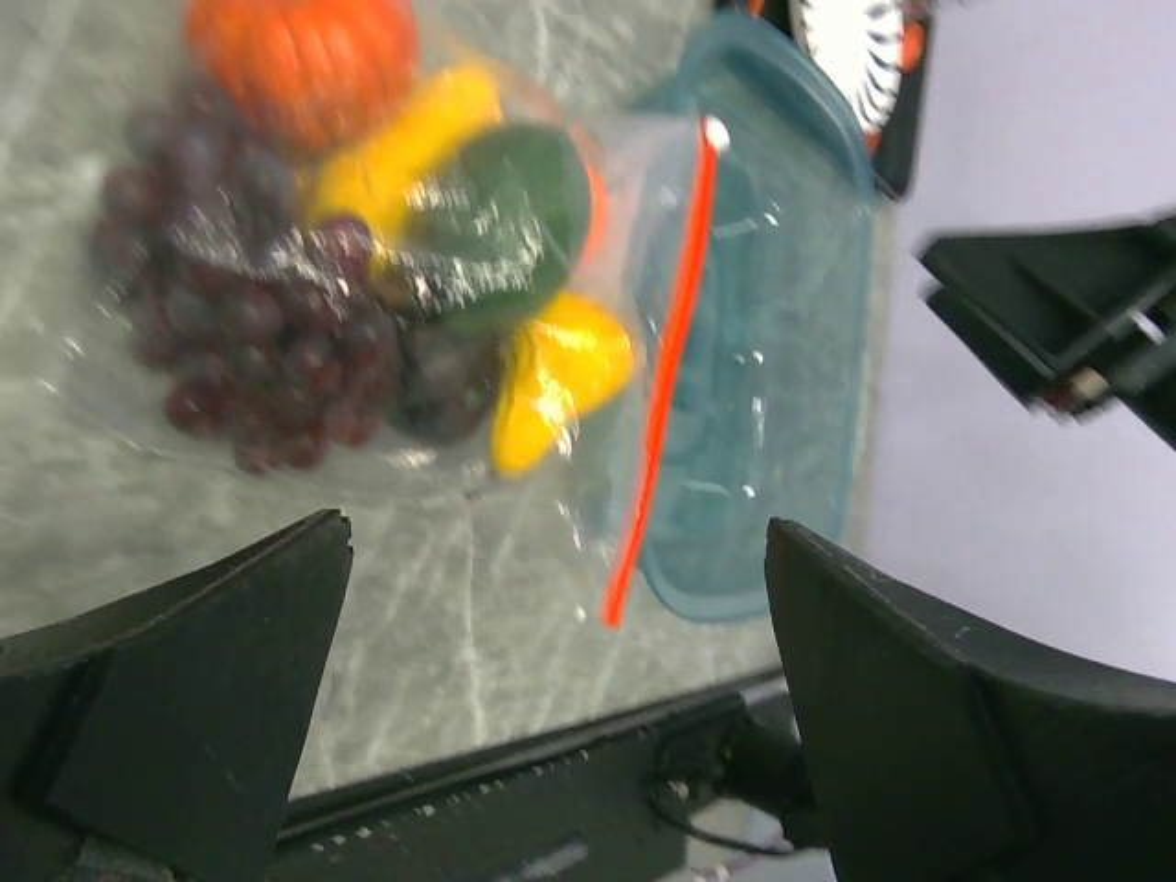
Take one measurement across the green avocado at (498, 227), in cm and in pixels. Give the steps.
True size ≈ 7.8 cm
Edge pixels: (498, 127), (498, 331)
Size in the image = 331 - 127 = 204 px
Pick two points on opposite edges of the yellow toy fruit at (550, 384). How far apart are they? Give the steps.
True size ≈ 4.5 cm
Edge pixels: (513, 341), (578, 418)
Size in the image = sqrt((578 - 513)^2 + (418 - 341)^2) = 101 px
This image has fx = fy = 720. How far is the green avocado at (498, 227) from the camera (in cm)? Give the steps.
Depth = focal length * true size / size in the image = 720 * 7.8 / 204 = 27.5 cm
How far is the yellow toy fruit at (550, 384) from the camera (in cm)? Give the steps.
Depth = focal length * true size / size in the image = 720 * 4.5 / 101 = 32.1 cm
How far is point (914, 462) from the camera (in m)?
0.79
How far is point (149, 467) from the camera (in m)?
0.28
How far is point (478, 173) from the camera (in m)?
0.27
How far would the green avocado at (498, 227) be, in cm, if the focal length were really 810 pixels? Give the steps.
Depth = focal length * true size / size in the image = 810 * 7.8 / 204 = 31.0 cm
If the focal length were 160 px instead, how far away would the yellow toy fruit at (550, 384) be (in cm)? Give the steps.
Depth = focal length * true size / size in the image = 160 * 4.5 / 101 = 7.1 cm
